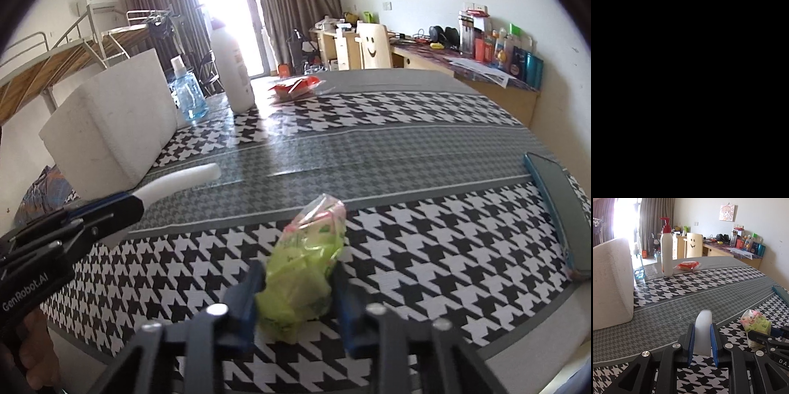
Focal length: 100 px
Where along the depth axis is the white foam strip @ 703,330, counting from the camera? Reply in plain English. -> Roughly 0.127 meters from the viewpoint.
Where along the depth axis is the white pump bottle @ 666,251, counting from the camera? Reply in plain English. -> Roughly 0.284 meters from the viewpoint.
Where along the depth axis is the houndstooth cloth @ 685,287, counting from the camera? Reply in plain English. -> Roughly 0.290 meters from the viewpoint.
